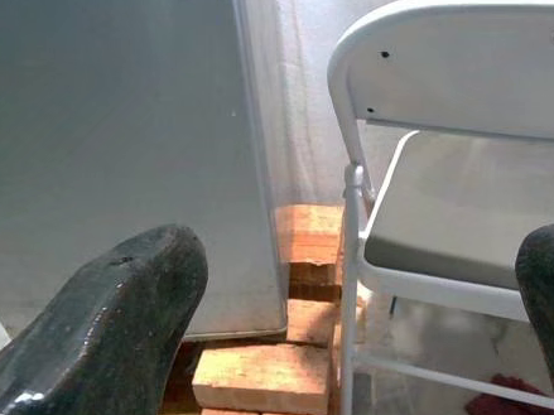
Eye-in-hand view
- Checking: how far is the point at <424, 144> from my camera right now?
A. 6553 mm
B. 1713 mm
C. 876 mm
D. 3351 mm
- C
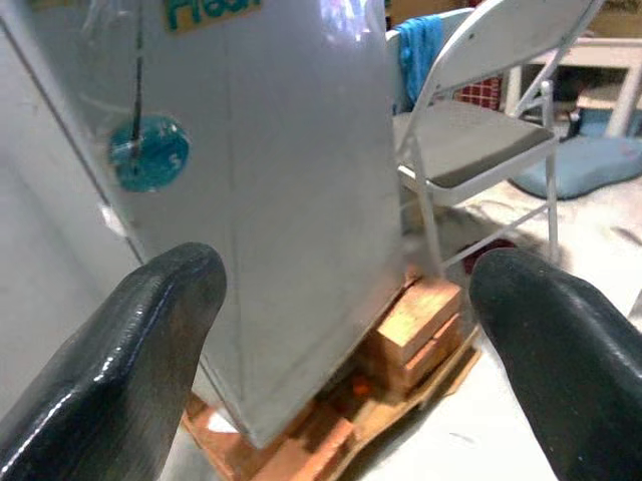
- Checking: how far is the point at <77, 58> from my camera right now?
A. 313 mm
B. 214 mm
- A
